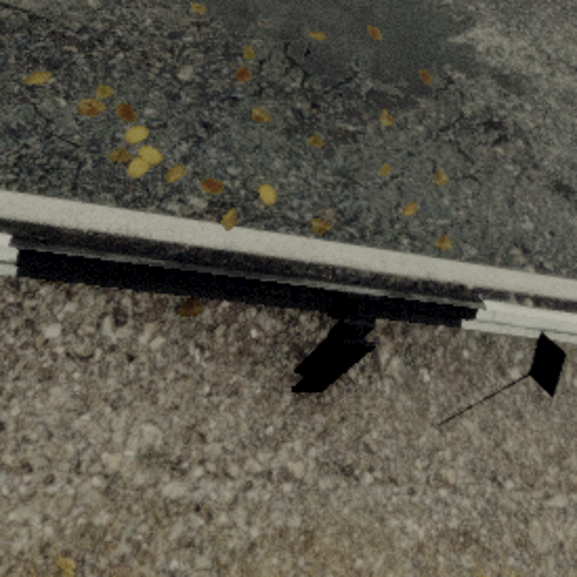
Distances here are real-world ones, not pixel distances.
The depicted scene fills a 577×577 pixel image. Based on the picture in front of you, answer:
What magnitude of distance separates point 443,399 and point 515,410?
565 mm

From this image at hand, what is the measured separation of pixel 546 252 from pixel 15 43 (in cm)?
414

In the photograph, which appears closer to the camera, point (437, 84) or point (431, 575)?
point (431, 575)

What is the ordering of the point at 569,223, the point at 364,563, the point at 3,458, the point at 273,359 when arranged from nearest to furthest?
1. the point at 3,458
2. the point at 364,563
3. the point at 273,359
4. the point at 569,223

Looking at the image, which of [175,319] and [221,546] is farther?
[175,319]

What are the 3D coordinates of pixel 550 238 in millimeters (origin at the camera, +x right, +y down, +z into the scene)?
(2158, -395, 5306)

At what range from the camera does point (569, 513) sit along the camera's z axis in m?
4.65

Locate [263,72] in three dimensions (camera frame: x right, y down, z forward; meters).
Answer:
(-0.20, -1.65, 5.05)

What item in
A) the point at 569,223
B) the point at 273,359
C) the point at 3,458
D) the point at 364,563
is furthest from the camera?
the point at 569,223

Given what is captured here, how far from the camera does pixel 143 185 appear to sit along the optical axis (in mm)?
4486

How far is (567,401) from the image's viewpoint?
16.3ft

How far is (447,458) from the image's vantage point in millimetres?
4561

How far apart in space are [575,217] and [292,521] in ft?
10.7

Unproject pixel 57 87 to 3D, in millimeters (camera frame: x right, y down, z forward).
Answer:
(-1475, -1334, 4540)

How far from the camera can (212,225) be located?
453cm

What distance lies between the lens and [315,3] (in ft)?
17.9

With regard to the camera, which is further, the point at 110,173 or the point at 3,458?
the point at 110,173

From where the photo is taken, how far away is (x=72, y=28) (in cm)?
471

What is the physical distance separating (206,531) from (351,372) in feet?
3.94

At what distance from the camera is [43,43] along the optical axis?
4.61 metres

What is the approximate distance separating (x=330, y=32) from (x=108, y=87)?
187 cm

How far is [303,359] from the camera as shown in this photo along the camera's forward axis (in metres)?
4.53

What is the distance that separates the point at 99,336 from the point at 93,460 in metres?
0.65
